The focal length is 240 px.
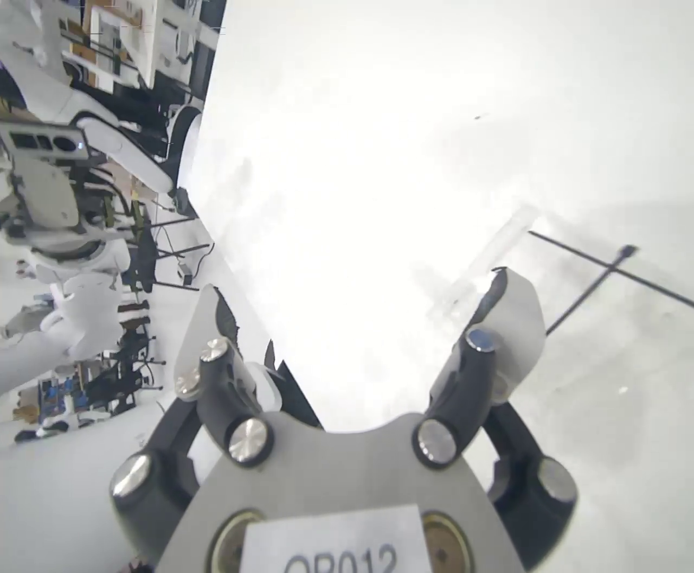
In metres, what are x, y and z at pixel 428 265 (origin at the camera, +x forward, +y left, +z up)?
(0.220, -0.058, 0.003)

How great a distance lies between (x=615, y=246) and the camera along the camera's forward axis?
0.468 ft

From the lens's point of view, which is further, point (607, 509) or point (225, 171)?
point (225, 171)

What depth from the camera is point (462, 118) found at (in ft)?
0.627

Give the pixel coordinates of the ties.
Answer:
(612, 265)

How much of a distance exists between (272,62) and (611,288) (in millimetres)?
459

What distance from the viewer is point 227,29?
418 mm

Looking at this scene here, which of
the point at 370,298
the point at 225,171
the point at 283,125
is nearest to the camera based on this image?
the point at 370,298

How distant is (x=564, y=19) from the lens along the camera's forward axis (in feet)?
0.485

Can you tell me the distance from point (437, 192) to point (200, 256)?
8.887ft

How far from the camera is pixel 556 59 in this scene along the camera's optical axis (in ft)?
0.500

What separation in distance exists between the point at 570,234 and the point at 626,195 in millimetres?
32

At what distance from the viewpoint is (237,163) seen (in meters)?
0.435

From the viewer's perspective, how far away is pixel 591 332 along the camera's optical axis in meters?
0.151

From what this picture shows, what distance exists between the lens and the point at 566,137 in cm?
15.3

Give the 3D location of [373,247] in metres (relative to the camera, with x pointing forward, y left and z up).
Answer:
(0.259, -0.011, 0.023)

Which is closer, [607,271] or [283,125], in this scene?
[607,271]

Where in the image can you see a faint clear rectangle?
[488,256]

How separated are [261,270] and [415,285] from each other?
29.2cm
